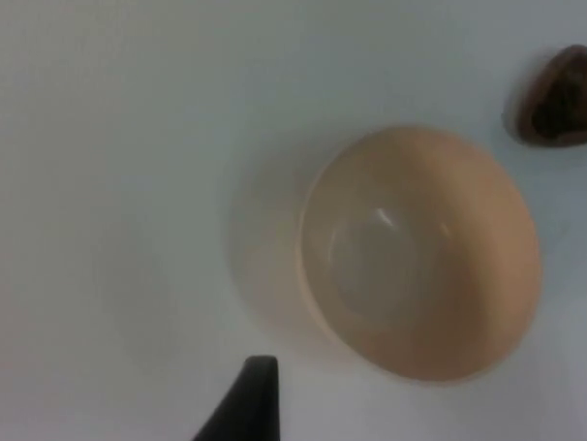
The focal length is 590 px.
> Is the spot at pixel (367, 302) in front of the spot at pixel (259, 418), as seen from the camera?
No
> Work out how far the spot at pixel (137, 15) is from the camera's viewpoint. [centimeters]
~39.2 centimeters
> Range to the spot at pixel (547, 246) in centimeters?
~42.7 centimeters
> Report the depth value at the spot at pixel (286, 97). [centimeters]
~40.4 centimeters
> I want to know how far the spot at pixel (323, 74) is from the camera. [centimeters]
~41.7 centimeters
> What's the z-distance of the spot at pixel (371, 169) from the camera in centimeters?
~37.6 centimeters
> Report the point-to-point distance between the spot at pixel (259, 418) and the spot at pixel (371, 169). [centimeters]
~29.7 centimeters
